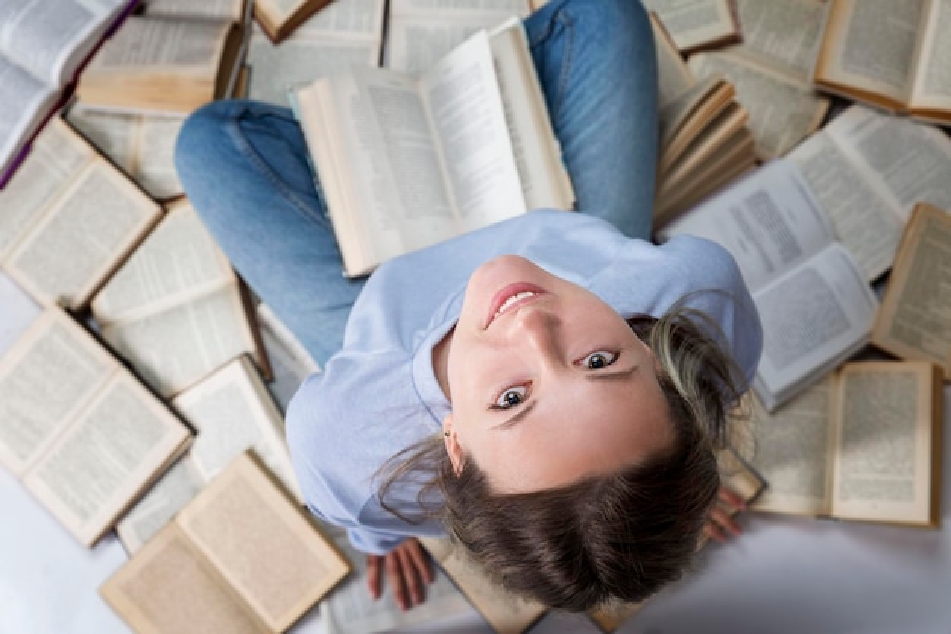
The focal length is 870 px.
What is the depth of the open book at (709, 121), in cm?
128.8
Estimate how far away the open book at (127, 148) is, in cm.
142.5
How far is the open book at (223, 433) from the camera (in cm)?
133.1
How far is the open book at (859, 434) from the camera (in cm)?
127.6
